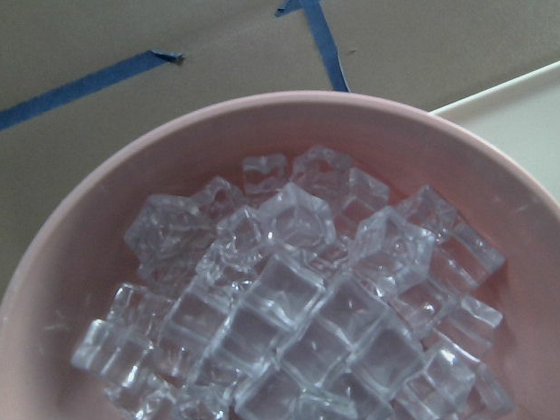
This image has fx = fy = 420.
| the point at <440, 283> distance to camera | 16.7 cm. |
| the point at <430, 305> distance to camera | 16.8 cm. |
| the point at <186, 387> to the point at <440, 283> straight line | 11.0 cm. |
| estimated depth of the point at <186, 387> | 16.7 cm. |
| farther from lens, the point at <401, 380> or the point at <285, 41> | The point at <285, 41>. |
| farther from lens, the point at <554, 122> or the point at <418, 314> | The point at <554, 122>. |
